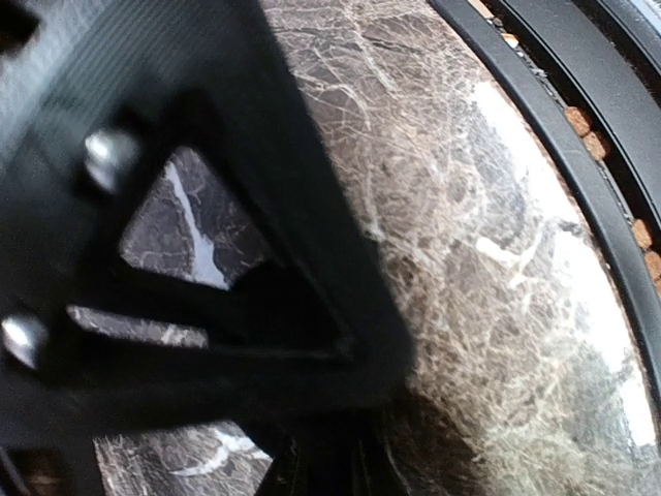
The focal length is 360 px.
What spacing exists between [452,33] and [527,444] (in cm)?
12.0

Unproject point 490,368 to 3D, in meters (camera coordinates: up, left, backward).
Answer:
(-0.031, -0.043, -0.081)

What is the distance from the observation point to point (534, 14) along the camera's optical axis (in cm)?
7.7

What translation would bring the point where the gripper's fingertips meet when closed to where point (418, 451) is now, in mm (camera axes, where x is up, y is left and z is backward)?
(-5, -25, 3)

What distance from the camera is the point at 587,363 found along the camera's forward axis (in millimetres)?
70

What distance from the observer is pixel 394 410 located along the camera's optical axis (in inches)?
3.60

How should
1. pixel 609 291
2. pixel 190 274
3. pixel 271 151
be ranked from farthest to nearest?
pixel 190 274 → pixel 609 291 → pixel 271 151

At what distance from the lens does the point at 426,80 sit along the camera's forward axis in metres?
0.092

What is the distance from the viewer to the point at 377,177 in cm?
9.7

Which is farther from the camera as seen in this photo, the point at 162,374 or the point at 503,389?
the point at 503,389

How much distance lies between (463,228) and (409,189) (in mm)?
18

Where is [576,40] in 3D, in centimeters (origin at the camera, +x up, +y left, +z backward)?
(6.0, -7.4, -7.2)

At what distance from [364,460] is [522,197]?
7.3cm

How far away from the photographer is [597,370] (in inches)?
2.70

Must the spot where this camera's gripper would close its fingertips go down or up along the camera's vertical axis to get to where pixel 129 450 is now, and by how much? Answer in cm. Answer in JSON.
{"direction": "down", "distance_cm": 5.1}

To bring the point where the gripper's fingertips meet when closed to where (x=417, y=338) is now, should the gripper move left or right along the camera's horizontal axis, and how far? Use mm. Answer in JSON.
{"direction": "right", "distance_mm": 23}

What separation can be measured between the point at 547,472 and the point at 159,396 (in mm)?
98

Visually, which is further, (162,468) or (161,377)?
(162,468)

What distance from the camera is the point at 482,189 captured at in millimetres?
85

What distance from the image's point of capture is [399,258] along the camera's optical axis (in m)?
0.094

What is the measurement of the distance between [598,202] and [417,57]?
6.6cm

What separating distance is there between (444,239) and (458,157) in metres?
0.022

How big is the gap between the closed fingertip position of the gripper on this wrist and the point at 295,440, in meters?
0.018

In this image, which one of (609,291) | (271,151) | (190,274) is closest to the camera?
(271,151)

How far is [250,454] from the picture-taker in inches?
4.38

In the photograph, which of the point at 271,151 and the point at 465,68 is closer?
the point at 271,151

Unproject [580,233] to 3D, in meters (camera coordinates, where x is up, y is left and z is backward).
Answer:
(0.004, -0.065, -0.073)
